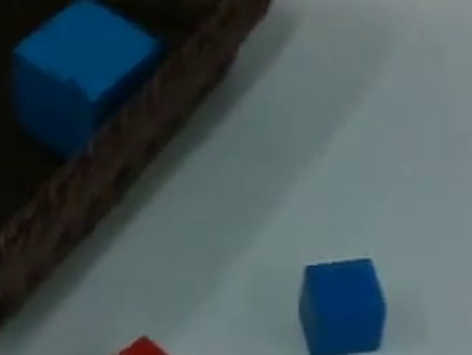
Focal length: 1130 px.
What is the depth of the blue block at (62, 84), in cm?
54.2
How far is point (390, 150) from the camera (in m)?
0.563
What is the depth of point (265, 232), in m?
0.530
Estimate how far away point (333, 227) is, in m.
0.531
